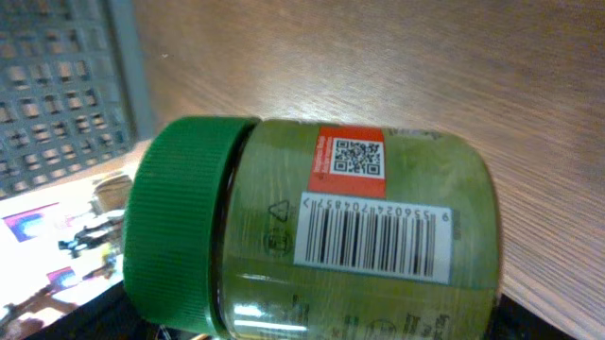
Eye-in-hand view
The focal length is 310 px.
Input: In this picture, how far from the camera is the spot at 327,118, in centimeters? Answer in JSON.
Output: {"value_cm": 20}
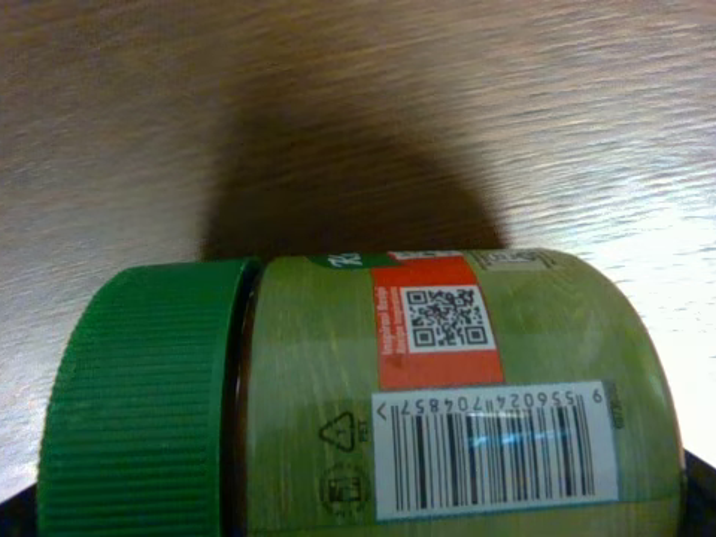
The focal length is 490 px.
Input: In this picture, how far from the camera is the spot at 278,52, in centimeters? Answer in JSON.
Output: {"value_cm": 9}
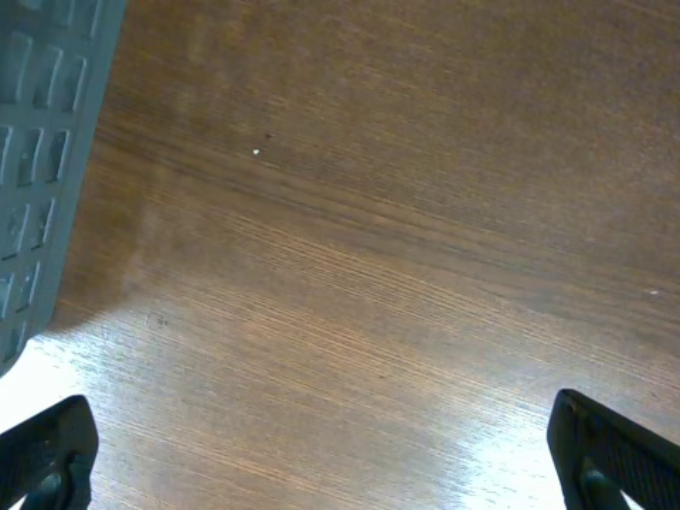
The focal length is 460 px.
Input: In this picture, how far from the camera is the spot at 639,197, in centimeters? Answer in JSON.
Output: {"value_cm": 26}
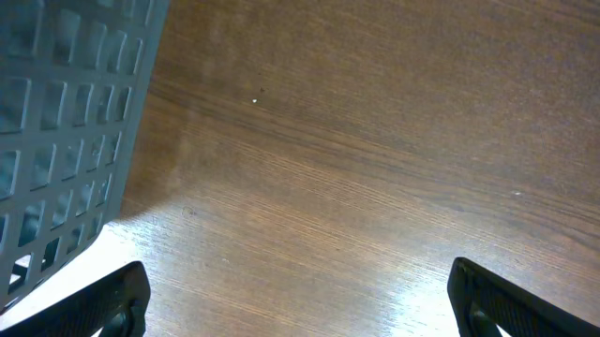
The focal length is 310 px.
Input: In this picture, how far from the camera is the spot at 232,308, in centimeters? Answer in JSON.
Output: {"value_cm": 31}
